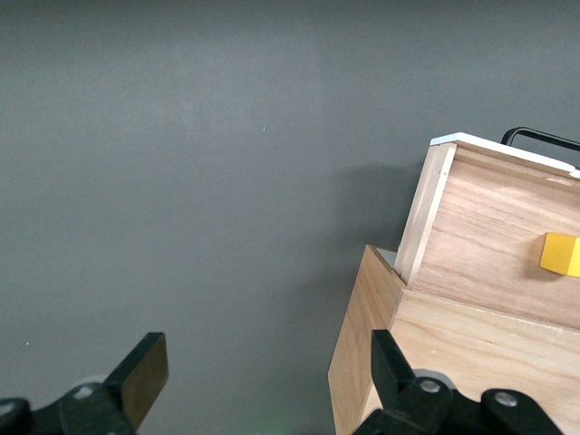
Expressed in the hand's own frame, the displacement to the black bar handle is 0.307 metres to the right, 0.147 metres up and 0.282 metres forward.
